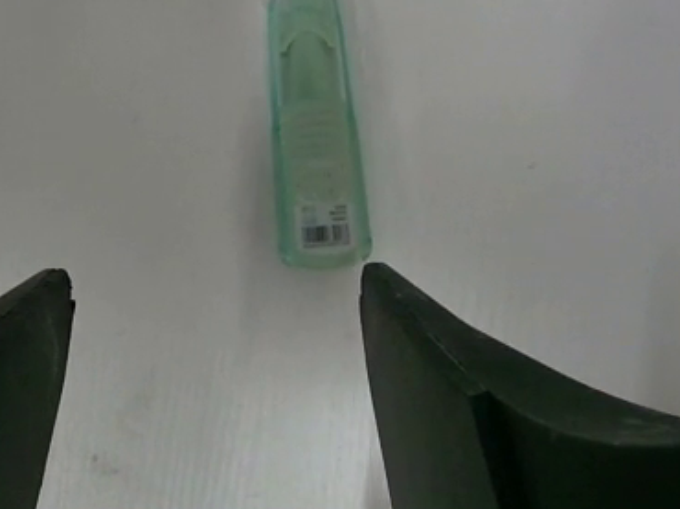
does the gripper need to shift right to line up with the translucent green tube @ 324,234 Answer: Yes.
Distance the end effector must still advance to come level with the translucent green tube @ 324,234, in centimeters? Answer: About 3.9 cm along the axis.
